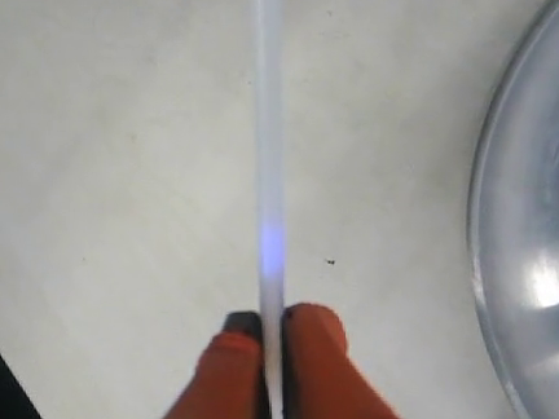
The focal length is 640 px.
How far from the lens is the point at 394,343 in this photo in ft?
0.878

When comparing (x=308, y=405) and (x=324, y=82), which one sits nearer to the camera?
(x=308, y=405)

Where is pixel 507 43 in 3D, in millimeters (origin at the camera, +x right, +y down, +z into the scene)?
(91, -66, 255)

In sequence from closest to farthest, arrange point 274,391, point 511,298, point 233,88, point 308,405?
point 308,405, point 274,391, point 511,298, point 233,88

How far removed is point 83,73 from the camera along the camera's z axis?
0.336 meters

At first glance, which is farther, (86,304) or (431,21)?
(86,304)

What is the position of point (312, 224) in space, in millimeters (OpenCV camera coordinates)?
(15, 7, 283)

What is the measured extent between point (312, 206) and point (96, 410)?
0.503 feet

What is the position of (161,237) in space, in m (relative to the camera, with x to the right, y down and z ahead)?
(-0.058, 0.014, 0.314)

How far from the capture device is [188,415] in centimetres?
8.1

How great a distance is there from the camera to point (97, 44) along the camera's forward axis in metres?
0.334

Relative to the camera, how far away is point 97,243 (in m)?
0.328

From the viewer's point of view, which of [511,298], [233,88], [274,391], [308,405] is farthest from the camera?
[233,88]

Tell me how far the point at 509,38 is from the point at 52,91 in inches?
9.15

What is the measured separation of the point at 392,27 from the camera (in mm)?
273

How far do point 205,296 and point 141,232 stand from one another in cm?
4.8

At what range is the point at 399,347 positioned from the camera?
26.7cm

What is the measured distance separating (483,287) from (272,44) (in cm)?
14.2

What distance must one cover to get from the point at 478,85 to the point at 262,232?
0.111 meters

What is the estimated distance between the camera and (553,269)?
0.793 feet

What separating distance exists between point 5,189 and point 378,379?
0.227 m

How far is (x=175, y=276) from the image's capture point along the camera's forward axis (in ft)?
1.015

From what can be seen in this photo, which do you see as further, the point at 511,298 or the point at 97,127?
the point at 97,127
